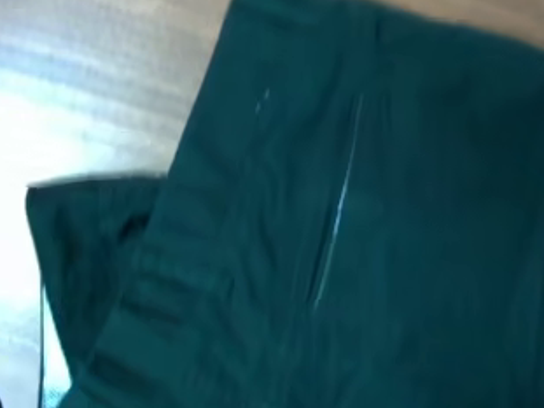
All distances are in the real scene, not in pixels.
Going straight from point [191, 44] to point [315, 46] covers 3.0 inches.
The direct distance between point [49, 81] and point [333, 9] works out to 7.0 inches.
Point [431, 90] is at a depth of 13.9 inches.
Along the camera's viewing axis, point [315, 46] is 14.0 inches out.
